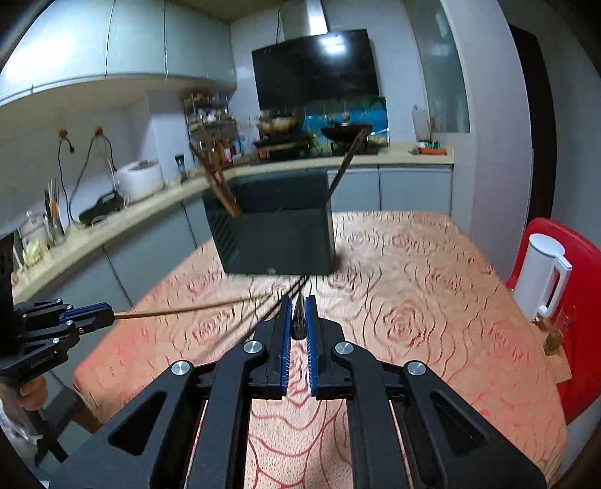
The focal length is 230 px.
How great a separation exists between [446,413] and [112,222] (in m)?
1.014

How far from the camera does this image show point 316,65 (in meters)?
1.190

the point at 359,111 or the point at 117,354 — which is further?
the point at 359,111

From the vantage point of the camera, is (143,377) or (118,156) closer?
(143,377)

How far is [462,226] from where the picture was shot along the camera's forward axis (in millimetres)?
838

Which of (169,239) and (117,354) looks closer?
(117,354)

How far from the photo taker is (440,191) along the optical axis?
969mm

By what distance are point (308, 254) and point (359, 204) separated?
2.830 feet

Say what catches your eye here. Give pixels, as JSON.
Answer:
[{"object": "dark chopstick", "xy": [299, 319]}]

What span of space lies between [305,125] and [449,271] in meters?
1.537

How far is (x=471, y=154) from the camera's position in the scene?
2.152ft

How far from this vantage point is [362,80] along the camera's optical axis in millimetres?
1169

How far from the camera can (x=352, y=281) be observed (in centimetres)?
35.5

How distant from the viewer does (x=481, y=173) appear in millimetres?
642

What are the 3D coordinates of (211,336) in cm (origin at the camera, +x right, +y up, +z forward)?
(-12.0, -12.3, 28.6)

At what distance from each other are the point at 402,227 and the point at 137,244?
0.859 meters

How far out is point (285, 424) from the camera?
0.167 metres

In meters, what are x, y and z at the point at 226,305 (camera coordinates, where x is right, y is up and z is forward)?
(-0.114, -0.092, 0.346)
